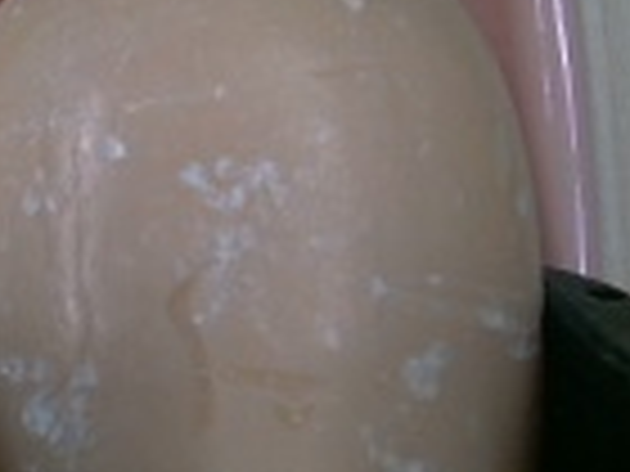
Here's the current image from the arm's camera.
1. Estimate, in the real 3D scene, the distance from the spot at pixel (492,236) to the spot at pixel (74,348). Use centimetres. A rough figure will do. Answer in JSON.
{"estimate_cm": 3}
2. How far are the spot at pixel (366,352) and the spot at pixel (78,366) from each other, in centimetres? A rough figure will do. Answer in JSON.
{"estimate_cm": 2}
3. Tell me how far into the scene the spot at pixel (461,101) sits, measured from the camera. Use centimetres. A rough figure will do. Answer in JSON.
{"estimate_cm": 8}
